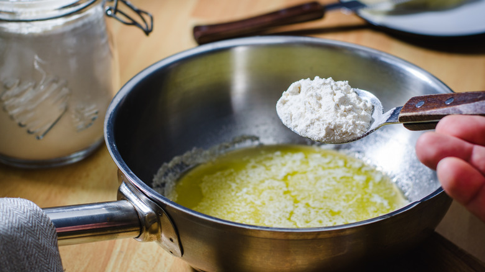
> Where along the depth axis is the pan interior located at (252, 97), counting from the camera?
Measured from the camera, the pan interior located at (252, 97) is 457 millimeters away.
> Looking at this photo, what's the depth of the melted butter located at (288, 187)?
From where the picture was taken, the melted butter located at (288, 187) is about 407 millimeters away.
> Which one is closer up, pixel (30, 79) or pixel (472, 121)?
Comparing pixel (30, 79) with pixel (472, 121), the nearer to the camera is pixel (472, 121).
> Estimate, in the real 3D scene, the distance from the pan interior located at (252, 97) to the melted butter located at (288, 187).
The Euclidean distance from the pan interior located at (252, 97) to the melted butter located at (288, 187) measures 77 millimeters.
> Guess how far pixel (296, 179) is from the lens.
Pixel (296, 179) sits 415 millimeters from the camera.
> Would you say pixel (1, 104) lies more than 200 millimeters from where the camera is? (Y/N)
Y
